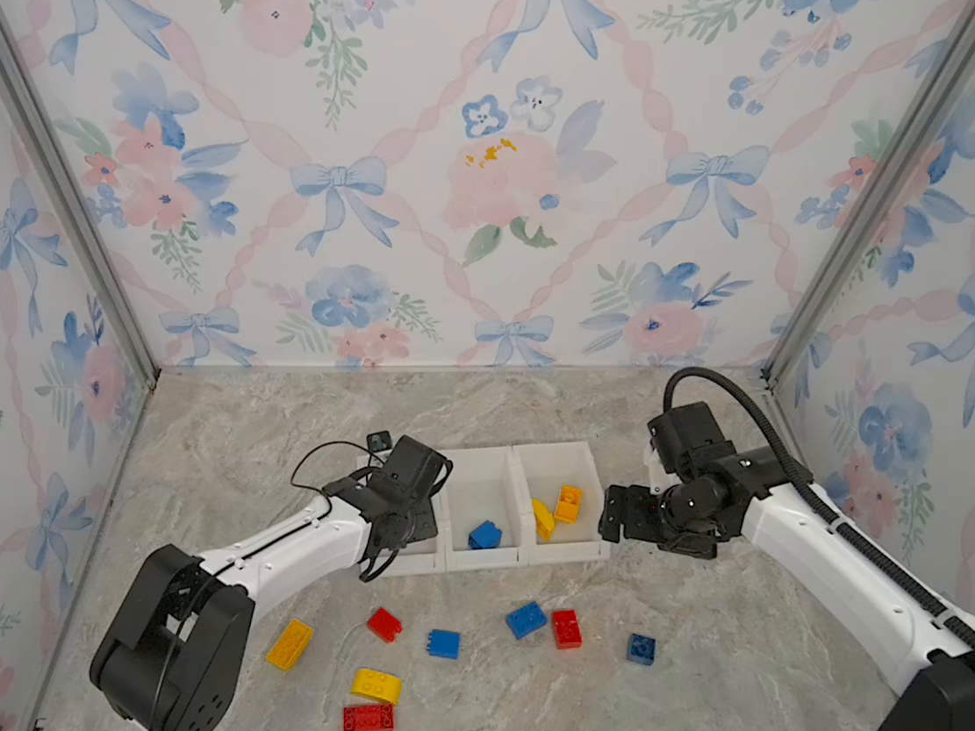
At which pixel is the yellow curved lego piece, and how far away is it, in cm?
(544, 515), 100.2 cm
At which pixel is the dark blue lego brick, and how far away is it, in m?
(641, 649), 0.887 m
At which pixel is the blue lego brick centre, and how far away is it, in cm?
(440, 643), 90.6 cm
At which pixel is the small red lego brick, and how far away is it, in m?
(385, 624), 0.916 m
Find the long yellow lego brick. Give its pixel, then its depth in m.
(297, 634), 0.890 m
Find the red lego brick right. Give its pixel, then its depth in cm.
(568, 636), 89.1 cm
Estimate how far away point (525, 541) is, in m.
0.943
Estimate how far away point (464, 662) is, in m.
0.888
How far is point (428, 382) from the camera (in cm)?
121.6
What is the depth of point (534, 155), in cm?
94.9
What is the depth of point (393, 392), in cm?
120.5
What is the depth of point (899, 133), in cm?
91.0
